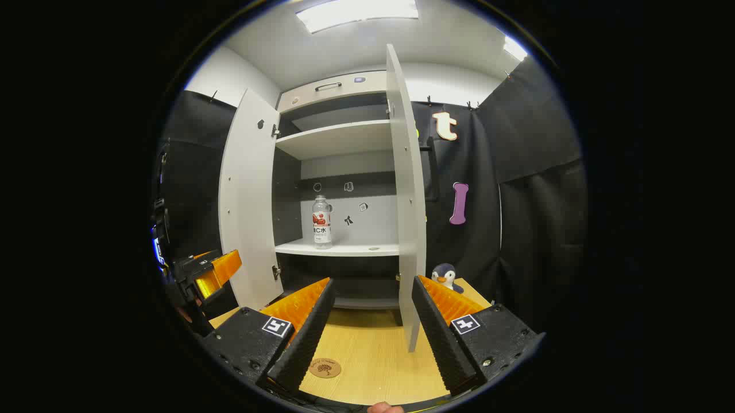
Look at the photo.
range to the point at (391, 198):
82.1 cm
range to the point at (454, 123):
91.9 cm
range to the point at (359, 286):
68.6 cm
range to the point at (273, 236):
62.8 cm
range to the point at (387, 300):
55.4 cm
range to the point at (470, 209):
94.2 cm
